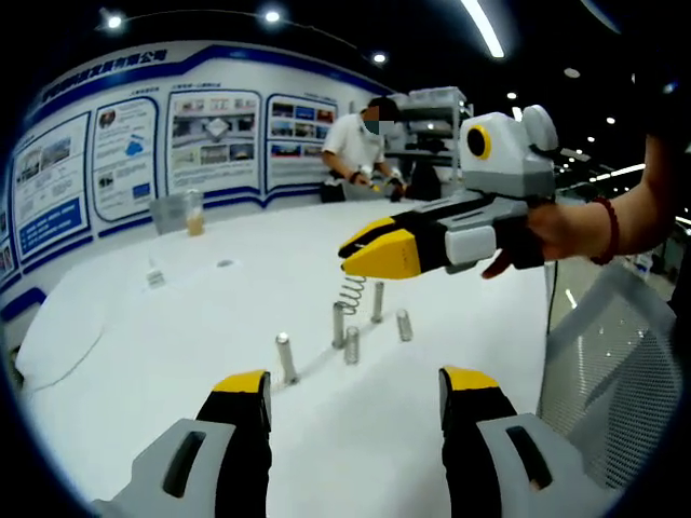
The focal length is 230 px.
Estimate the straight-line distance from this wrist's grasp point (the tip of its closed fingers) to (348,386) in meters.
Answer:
0.107

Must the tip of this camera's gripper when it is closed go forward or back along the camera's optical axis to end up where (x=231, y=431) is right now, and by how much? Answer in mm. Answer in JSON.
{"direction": "back", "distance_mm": 62}

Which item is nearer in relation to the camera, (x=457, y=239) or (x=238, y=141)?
(x=457, y=239)

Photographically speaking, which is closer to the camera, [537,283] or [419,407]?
[419,407]

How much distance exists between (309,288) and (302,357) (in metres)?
0.162

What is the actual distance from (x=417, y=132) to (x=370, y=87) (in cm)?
111.9

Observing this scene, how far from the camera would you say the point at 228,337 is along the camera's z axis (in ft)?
0.840

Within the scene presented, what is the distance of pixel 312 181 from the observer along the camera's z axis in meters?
2.565

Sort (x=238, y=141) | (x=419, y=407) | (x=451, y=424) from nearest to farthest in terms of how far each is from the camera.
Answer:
(x=451, y=424) → (x=419, y=407) → (x=238, y=141)

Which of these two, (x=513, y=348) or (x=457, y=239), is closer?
(x=457, y=239)

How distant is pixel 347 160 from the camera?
144.6 cm

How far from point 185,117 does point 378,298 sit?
2.240 m

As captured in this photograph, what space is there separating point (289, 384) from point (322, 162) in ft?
8.982

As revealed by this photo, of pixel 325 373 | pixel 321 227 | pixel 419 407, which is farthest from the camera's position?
pixel 321 227

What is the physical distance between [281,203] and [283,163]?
1.459ft

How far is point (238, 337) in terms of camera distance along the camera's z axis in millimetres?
258

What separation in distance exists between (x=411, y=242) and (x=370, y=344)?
0.568 ft

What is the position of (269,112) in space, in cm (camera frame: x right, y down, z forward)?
(-83.4, -155.3, 186.5)

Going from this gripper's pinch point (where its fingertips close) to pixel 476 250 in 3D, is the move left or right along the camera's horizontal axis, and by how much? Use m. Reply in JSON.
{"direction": "right", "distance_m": 0.071}

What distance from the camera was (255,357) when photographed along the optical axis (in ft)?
0.755

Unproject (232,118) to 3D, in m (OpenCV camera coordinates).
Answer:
(-1.116, -1.383, 1.628)

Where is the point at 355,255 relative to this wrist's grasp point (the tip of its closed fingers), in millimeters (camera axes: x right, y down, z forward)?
(0, -64, 27)

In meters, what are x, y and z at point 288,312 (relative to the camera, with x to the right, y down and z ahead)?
(-0.090, 0.070, 0.318)

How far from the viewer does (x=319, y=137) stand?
2399 mm

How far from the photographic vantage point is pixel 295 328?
0.934ft

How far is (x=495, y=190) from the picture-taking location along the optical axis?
0.464ft

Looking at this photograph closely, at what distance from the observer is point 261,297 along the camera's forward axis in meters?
0.354
